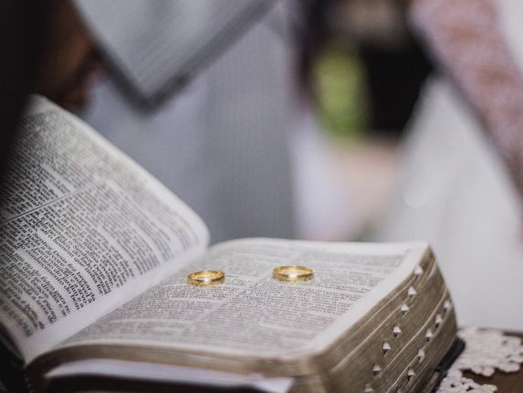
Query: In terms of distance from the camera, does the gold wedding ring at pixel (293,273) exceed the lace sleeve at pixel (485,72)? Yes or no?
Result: no
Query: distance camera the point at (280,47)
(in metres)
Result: I'd say 1.106 metres.
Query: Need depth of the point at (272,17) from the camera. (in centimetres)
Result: The depth is 109.4 centimetres.
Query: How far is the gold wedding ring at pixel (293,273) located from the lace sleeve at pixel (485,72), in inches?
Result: I get 25.3 inches.
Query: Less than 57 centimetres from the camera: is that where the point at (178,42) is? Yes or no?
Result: no
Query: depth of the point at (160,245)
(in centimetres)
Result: I'd say 55.8 centimetres.
